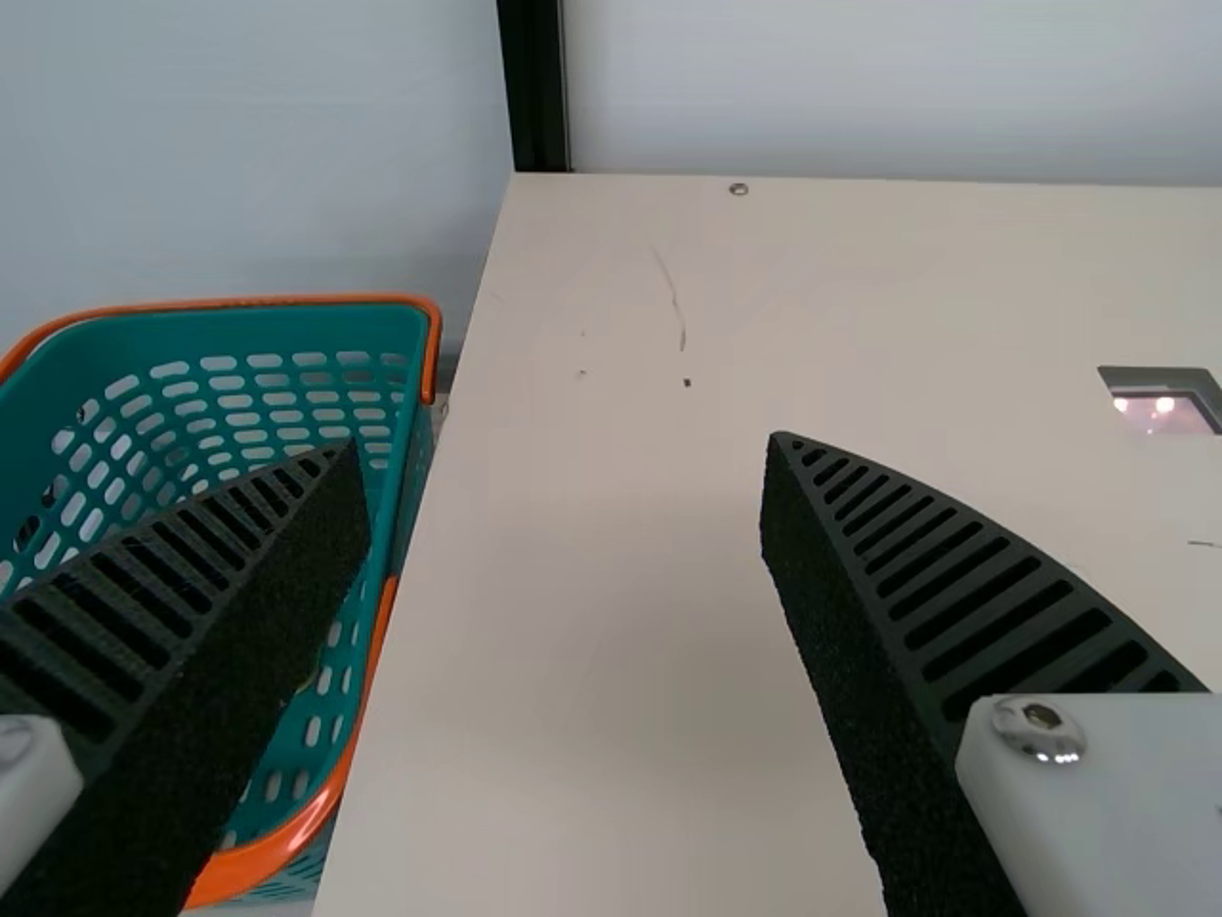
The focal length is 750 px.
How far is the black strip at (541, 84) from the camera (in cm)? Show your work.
Real size: about 4.0 cm
Opposite edges: (506, 88), (563, 83)
Size in pixels = sqrt((563 - 506)^2 + (88 - 83)^2) = 57 px
Depth = focal length * real size / size in pixels = 750 * 4.0 / 57 = 52.6 cm
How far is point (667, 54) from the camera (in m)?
0.540
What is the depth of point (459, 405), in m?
0.399
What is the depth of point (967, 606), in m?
0.087
